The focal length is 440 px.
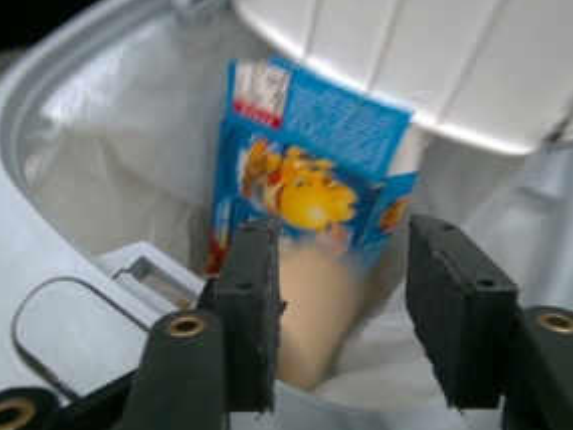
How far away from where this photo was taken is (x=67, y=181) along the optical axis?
16.4 cm

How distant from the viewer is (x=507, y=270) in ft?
0.468

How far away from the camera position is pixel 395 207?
0.214m

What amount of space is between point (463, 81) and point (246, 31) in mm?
100

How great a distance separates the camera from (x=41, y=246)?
112 millimetres

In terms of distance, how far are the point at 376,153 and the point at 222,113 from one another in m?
0.084

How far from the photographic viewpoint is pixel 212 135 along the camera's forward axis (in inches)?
9.21

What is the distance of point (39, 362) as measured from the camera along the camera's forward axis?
0.101 metres

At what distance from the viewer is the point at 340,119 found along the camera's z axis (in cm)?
19.8

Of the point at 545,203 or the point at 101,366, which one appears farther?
the point at 545,203

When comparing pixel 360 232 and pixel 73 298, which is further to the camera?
pixel 360 232

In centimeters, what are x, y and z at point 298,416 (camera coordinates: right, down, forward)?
(0.3, 4.2, 9.0)

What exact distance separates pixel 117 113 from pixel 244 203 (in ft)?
0.287

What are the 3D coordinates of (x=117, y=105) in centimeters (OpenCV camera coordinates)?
(-6.5, -4.2, 17.1)

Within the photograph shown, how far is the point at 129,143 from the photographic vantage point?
7.26 inches

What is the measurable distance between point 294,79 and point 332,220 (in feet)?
0.235

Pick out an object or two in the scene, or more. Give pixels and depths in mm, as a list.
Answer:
- blue box (314,179): 218 mm

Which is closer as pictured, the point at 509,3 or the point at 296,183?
the point at 509,3
